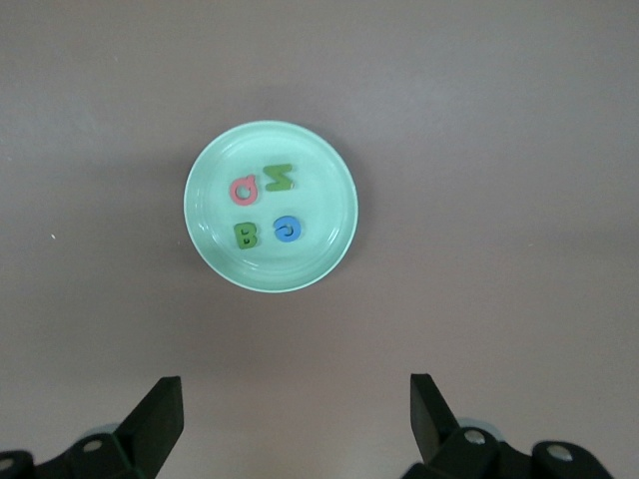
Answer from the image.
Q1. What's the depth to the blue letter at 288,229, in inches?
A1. 18.2 in

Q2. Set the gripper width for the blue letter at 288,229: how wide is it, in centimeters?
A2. 3.1 cm

